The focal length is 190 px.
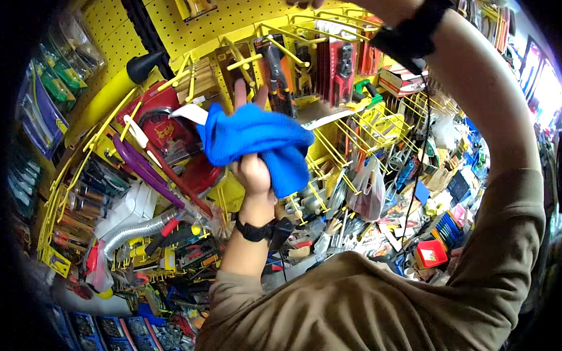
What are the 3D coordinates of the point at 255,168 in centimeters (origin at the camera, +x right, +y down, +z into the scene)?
(-3.3, -0.9, 24.0)

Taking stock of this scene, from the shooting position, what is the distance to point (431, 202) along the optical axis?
141.4 cm

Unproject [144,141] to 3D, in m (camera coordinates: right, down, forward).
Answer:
(-0.270, -0.065, 0.284)

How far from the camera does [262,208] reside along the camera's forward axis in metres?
0.299

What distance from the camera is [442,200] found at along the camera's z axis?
1.460 meters

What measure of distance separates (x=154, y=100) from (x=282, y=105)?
0.353 m

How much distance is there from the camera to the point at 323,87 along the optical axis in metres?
0.490

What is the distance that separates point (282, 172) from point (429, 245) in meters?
1.458

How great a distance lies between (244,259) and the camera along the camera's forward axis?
32.1cm

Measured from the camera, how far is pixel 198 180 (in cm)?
52.3

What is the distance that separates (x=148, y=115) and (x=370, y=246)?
165.2cm

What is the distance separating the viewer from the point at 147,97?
1.018ft

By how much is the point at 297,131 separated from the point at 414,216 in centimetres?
192.7

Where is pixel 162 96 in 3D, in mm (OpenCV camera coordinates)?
(-270, -176, 324)

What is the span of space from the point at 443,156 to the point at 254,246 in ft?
4.986

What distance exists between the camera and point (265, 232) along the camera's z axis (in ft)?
1.058

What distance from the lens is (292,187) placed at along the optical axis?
0.273m
